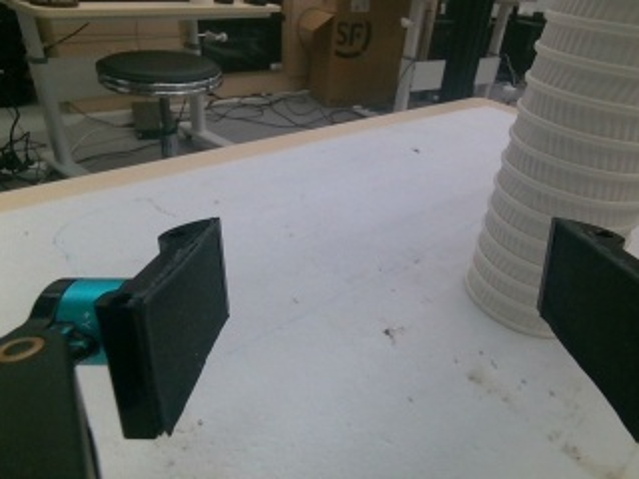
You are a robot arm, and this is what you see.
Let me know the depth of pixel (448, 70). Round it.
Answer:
56 in
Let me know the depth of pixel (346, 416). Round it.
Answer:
8 in
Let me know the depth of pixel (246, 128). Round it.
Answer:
90 in
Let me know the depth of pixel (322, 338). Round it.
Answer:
9 in
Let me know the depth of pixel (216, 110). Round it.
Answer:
98 in
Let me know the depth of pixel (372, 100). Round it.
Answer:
110 in
